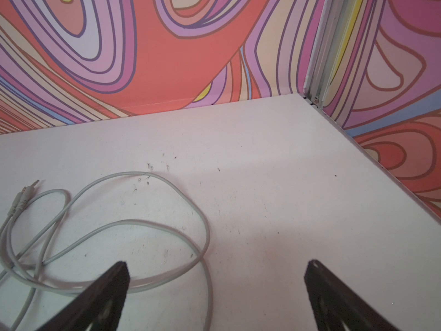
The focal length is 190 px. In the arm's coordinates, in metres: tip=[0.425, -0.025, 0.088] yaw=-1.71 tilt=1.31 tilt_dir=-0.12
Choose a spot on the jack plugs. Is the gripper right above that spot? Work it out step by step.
Jack plugs: at (24, 194)
Spot straight below the gripper: (222, 312)
Error right in the image ≈ -0.254 m
Error up in the image ≈ 0.122 m
Image right, in the arm's axes = (cos(yaw), sin(yaw)) = (cos(-1.71), sin(-1.71)) = (-0.139, -0.990)
Image up, in the arm's axes = (-sin(yaw), cos(yaw)) = (0.990, -0.139)
Move = error right × image right + error up × image up = -0.254 × (-0.139, -0.990) + 0.122 × (0.990, -0.139) = (0.156, 0.235) m
Goal = tip + move = (0.425, -0.025) + (0.156, 0.235) = (0.581, 0.210) m
Length of the move = √(0.156² + 0.235²) = 0.282 m
Lined up (within 0.02 m)? 0.282 ≥ 0.02, so no
